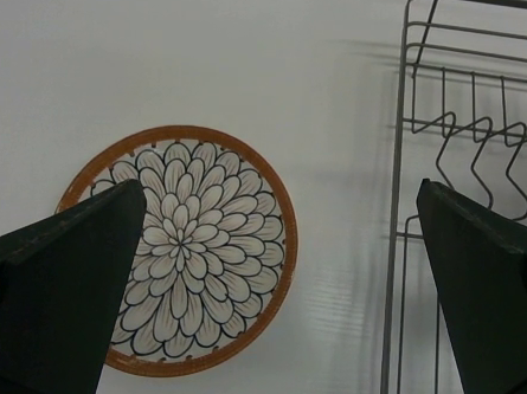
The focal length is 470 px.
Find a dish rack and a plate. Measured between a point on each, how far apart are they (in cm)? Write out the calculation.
Dish rack: pixel (516, 91), depth ~ 48.6 cm
Plate: pixel (217, 251), depth ~ 40.6 cm
Offset in the image plane ~ 33.5 cm
Depth offset = 48.6 - 40.6 = 8.0 cm
Distance = sqrt(offset in the image plane**2 + depth offset**2) = sqrt(33.5**2 + 8.0**2) = 34.4 cm
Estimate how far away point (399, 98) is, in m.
0.440
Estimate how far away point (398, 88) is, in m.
0.480
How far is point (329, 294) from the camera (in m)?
0.402
